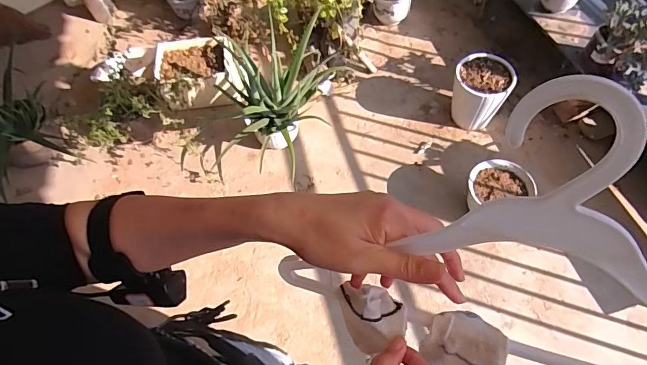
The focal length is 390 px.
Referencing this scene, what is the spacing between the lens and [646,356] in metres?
1.259

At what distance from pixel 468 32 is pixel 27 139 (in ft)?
7.298

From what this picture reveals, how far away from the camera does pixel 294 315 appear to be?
4.733 feet

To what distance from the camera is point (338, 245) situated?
28.6 cm

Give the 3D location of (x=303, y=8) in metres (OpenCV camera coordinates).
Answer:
(-0.098, -0.853, 1.934)

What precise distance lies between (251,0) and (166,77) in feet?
2.080

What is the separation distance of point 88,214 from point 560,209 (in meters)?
0.377

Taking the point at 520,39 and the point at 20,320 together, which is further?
the point at 520,39

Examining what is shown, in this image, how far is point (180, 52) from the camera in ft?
6.507

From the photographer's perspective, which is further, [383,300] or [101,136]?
[101,136]

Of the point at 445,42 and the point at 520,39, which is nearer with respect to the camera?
the point at 520,39

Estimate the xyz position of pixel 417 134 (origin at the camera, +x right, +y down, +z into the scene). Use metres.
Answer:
(0.439, -0.224, 1.812)

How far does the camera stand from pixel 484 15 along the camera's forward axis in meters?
2.109

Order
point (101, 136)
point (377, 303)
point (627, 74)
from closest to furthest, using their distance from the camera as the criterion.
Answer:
1. point (377, 303)
2. point (627, 74)
3. point (101, 136)

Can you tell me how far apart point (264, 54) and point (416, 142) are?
92.3 cm

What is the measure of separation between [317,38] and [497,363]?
1999mm

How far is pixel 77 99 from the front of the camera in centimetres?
220.6

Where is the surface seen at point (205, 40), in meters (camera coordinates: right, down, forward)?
(-0.588, -0.706, 1.986)

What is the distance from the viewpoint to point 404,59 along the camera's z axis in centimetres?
206.3

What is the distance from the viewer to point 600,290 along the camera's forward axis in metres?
1.410

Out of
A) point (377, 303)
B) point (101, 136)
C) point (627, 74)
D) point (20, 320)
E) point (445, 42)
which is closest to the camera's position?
point (20, 320)

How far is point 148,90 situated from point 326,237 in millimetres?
1671

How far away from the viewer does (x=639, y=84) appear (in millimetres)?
1469
